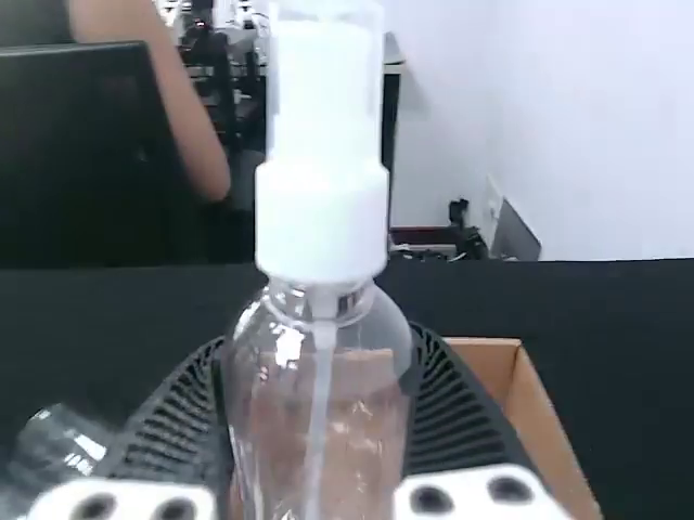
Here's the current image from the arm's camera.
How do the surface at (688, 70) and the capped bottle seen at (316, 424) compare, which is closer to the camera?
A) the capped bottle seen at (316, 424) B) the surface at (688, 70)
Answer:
A
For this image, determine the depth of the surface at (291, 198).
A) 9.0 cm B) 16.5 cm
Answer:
A
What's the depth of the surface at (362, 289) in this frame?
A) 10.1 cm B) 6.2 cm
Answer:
A
